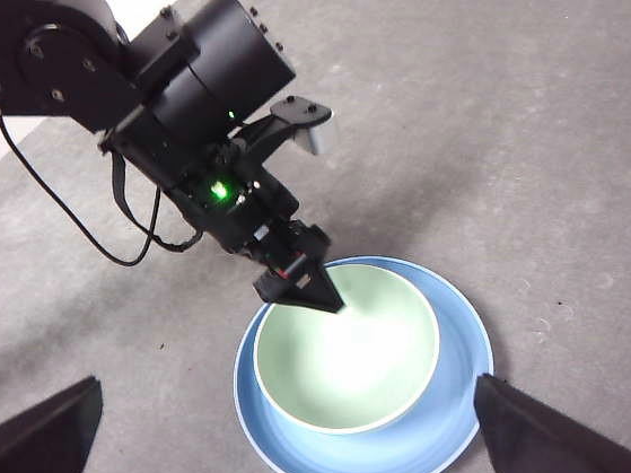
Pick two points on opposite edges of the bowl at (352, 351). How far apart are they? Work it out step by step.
True span ≈ 13.7 cm
Opposite edges: (271, 404), (427, 300)
Span in the image = √((427 - 271)² + (404 - 300)²) = 187 px
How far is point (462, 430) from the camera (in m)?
0.36
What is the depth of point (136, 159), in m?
0.28
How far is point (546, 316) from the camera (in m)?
0.40
